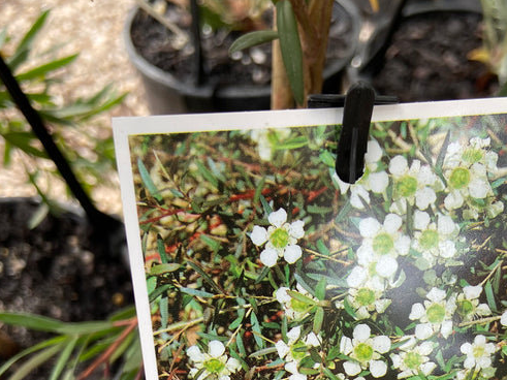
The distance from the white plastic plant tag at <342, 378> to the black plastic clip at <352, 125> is 2.3 in.
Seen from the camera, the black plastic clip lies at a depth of 9.5 in.
